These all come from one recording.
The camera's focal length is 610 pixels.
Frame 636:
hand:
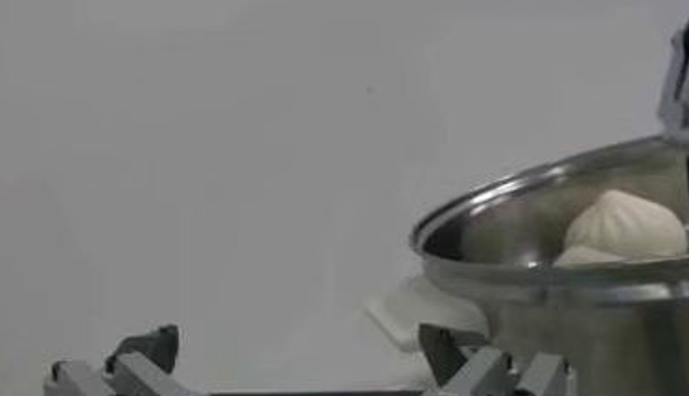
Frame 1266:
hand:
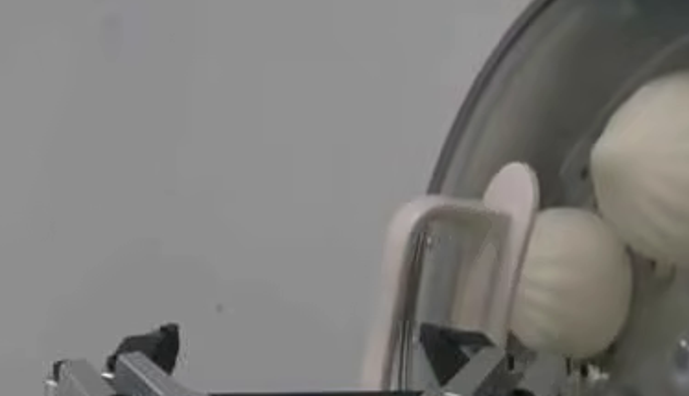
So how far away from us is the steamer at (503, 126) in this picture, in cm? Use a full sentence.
The steamer at (503, 126) appears at a camera distance of 34.3 cm.

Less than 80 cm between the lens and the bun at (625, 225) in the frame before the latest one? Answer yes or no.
Yes

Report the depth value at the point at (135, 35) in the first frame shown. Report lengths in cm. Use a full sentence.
Seen from the camera, the point at (135, 35) in the first frame shown lies at a depth of 60.6 cm.

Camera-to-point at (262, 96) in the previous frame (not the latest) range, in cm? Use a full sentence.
The point at (262, 96) in the previous frame (not the latest) has a depth from the camera of 63.7 cm.

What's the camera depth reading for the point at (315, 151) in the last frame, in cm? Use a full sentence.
From the lens, the point at (315, 151) in the last frame is about 53.4 cm away.

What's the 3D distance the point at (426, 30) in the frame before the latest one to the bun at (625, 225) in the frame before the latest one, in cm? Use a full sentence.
Taking depth into account, the point at (426, 30) in the frame before the latest one and the bun at (625, 225) in the frame before the latest one are 31.8 cm apart.

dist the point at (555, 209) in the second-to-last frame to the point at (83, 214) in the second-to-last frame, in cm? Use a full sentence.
Taking depth into account, the point at (555, 209) in the second-to-last frame and the point at (83, 214) in the second-to-last frame are 45.7 cm apart.

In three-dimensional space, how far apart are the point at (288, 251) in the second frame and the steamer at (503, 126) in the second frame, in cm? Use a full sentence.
The straight-line distance between the point at (288, 251) in the second frame and the steamer at (503, 126) in the second frame is 24.9 cm.

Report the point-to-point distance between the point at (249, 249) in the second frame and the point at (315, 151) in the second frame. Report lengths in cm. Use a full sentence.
From the point at (249, 249) in the second frame to the point at (315, 151) in the second frame it is 10.3 cm.

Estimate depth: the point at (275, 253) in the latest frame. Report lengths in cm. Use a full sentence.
The distance from the camera to the point at (275, 253) in the latest frame is 53.0 cm.

